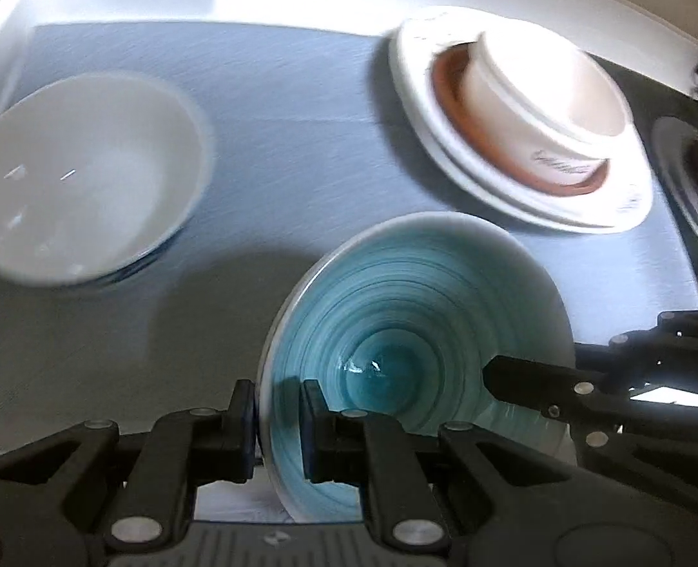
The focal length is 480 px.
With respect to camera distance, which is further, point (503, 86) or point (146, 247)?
point (503, 86)

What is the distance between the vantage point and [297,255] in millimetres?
259

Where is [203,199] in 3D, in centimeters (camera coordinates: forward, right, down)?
(25.8, -8.2, -4.8)

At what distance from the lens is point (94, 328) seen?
214 mm

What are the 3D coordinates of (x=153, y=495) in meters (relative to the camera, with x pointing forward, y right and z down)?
(0.063, -0.029, 0.033)

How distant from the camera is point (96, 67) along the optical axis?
272 mm

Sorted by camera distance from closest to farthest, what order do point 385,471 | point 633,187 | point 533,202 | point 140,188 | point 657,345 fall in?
point 385,471, point 657,345, point 140,188, point 533,202, point 633,187

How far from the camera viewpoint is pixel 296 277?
253 mm

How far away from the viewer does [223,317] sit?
235mm

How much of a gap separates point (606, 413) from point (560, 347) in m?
0.039

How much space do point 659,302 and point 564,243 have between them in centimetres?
10.1

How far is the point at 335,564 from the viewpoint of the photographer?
2.12 inches

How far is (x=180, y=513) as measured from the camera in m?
0.061

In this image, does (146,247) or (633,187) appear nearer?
(146,247)

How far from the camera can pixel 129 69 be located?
0.280 m

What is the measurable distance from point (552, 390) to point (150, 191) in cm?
22.1

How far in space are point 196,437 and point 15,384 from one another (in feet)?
0.542

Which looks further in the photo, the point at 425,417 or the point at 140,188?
the point at 140,188

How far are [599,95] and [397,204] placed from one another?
185 mm

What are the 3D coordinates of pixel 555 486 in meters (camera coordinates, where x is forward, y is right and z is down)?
(0.070, 0.036, 0.034)

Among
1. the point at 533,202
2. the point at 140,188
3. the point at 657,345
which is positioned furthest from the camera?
the point at 533,202

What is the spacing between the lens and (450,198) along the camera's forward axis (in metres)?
0.301

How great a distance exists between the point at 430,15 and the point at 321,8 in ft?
0.328
